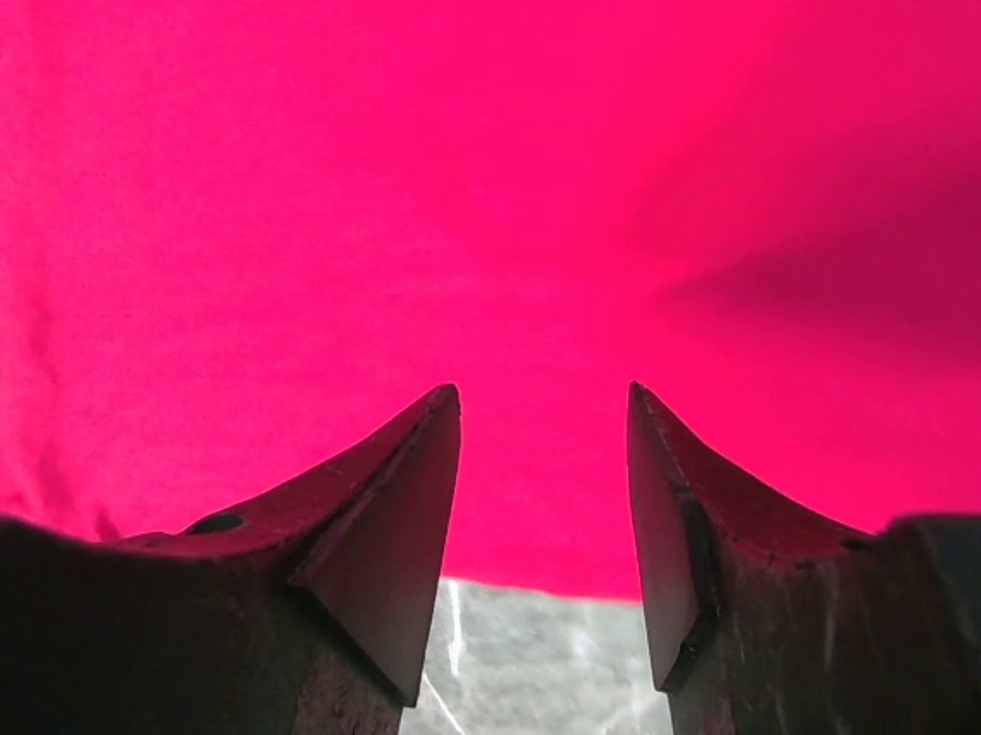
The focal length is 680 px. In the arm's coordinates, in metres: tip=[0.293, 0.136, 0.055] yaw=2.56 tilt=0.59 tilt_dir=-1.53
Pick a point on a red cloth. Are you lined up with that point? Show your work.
Red cloth: pixel (763, 166)
Going straight down, the gripper lands at: (608, 324)
Gap right in the image ~ 0.036 m
Gap up in the image ~ 0.047 m
Image right, in the arm's axes = (cos(yaw), sin(yaw)) = (cos(2.56), sin(2.56)) = (-0.836, 0.549)
Image up, in the arm's axes = (-sin(yaw), cos(yaw)) = (-0.549, -0.836)
Move = gap right * image right + gap up * image up = 0.036 * (-0.836, 0.549) + 0.047 * (-0.549, -0.836) = (-0.056, -0.020) m
Target = tip + move = (0.293, 0.136) + (-0.056, -0.020) = (0.237, 0.116) m
Distance to move = sqrt((-0.056)**2 + (-0.020)**2) = 0.059 m
Lined up (within 0.02 m)? 0.059 >= 0.02, so no
